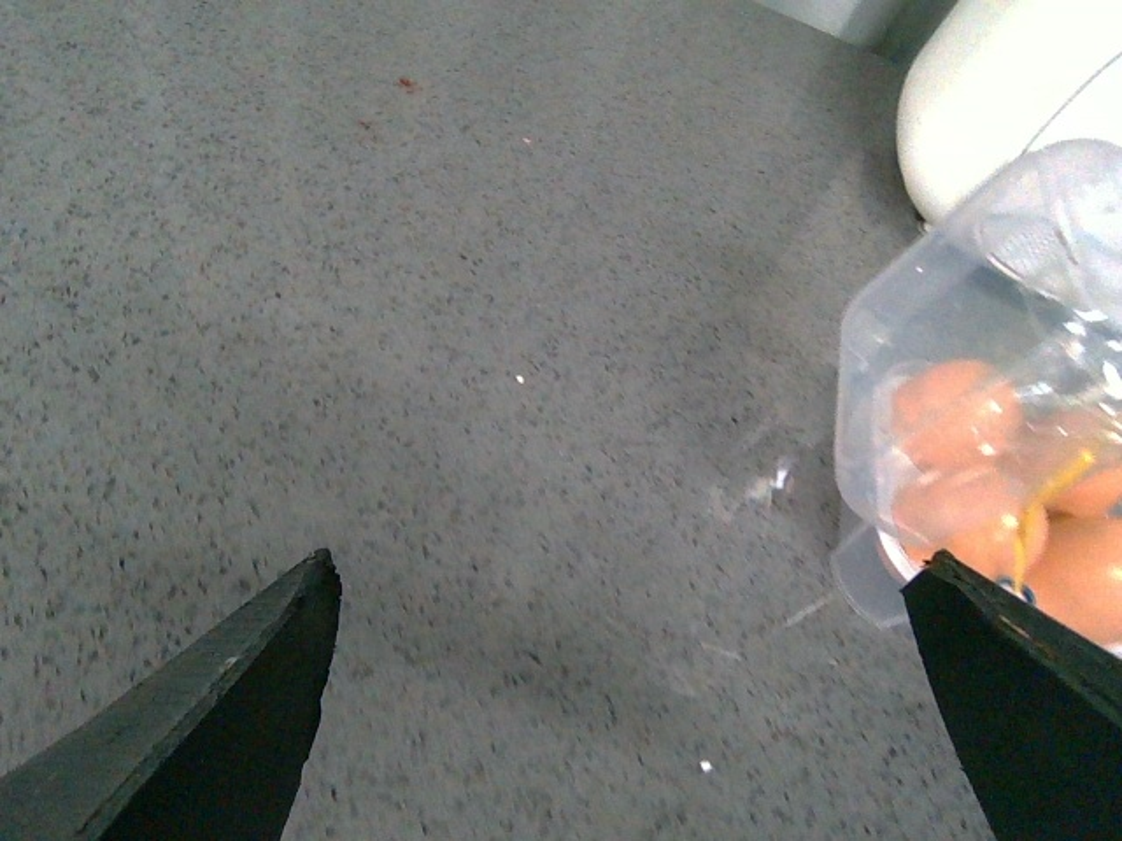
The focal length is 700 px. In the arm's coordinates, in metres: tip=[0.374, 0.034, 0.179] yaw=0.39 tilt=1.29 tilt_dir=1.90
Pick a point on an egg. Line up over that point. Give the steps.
Egg: pixel (1073, 582)
Where the gripper would land: (486, 803)
Error right in the image ≈ 0.178 m
Error up in the image ≈ 0.064 m
Image right, in the arm's axes = (cos(yaw), sin(yaw)) = (cos(0.39), sin(0.39)) = (0.925, 0.380)
Image up, in the arm's axes = (-sin(yaw), cos(yaw)) = (-0.380, 0.925)
Move = error right × image right + error up × image up = 0.178 × (0.925, 0.380) + 0.064 × (-0.380, 0.925) = (0.140, 0.127) m
New position = tip + move = (0.374, 0.034) + (0.140, 0.127) = (0.514, 0.161) m
Distance to move = √(0.140² + 0.127²) = 0.189 m
Lined up before moving (within 0.02 m)? 0.189 ≥ 0.02, so no
